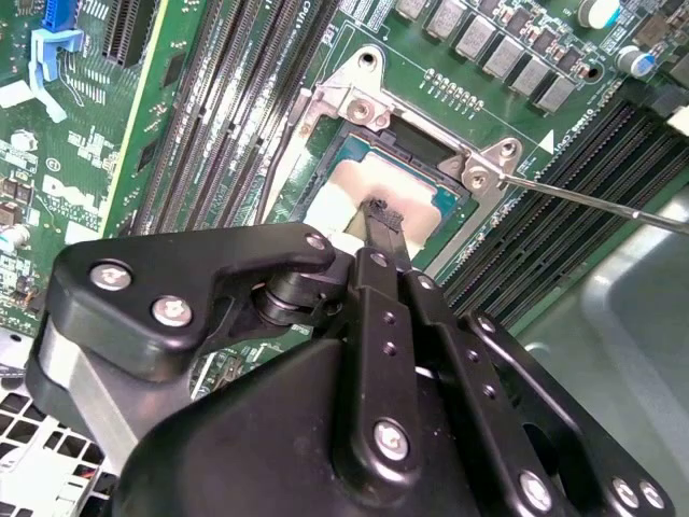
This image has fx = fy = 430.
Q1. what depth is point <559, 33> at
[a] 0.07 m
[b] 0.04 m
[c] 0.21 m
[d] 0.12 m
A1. [d]

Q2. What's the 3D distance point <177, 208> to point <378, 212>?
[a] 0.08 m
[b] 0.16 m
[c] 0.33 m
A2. [a]

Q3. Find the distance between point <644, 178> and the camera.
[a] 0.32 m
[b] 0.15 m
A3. [b]

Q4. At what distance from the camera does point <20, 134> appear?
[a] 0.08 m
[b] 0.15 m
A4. [b]

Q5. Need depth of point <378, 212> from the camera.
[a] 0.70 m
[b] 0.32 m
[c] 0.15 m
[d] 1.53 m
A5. [c]

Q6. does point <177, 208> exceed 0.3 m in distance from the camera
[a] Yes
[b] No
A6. [b]

